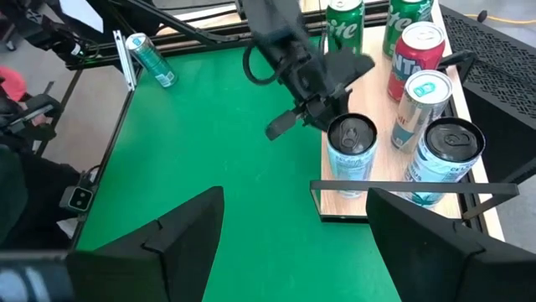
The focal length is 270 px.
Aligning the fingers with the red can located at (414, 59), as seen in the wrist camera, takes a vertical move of 4 centimeters up.
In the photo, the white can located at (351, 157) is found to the right of the gripper.
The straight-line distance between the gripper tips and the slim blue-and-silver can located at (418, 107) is 30 centimeters.
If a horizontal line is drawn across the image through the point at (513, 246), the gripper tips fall above it.
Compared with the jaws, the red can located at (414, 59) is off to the right.
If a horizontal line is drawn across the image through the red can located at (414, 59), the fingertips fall below it.
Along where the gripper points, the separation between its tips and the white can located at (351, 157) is 18 centimeters.
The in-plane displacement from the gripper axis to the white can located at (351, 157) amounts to 8 centimeters right and 5 centimeters down.
